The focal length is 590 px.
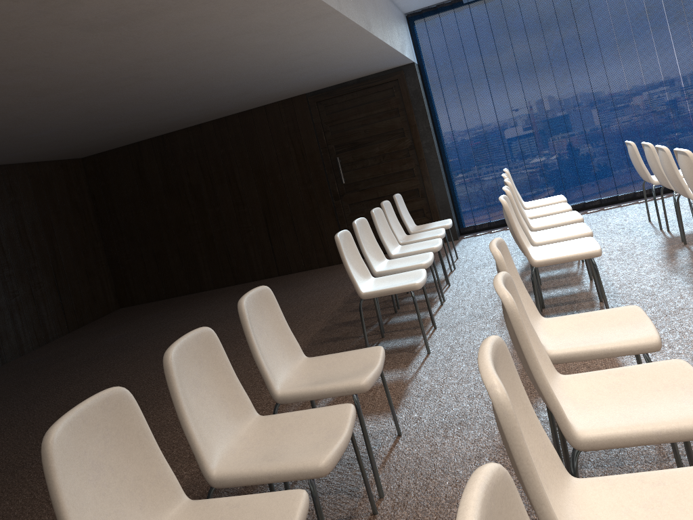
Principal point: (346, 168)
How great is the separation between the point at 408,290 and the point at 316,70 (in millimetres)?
3330

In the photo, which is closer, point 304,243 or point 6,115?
point 6,115

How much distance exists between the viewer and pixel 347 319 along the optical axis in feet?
17.5

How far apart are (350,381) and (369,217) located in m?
5.77

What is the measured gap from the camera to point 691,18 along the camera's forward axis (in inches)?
285

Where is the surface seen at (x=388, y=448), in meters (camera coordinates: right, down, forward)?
(0.20, 1.34, 2.84)

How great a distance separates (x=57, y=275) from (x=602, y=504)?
8.41m

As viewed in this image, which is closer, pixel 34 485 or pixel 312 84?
pixel 34 485

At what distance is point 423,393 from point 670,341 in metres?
1.38

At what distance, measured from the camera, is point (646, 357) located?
2.18m

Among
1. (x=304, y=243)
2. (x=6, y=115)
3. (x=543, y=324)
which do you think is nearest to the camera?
(x=543, y=324)

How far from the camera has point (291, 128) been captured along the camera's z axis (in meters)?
8.45

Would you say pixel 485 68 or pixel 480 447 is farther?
pixel 485 68

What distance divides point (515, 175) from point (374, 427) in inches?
213

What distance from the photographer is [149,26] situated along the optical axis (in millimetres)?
3576

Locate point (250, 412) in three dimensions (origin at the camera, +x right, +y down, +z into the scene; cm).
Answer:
(-38, 97, 236)

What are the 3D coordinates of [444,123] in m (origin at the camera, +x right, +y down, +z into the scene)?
(1.35, -0.61, 8.13)

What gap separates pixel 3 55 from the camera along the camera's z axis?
3.42m

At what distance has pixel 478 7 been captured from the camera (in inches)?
311

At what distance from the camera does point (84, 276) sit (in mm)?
8831

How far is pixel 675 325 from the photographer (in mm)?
3442

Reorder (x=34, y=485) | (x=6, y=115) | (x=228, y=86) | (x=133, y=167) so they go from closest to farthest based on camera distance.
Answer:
(x=34, y=485), (x=6, y=115), (x=228, y=86), (x=133, y=167)

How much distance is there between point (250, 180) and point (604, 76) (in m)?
5.00
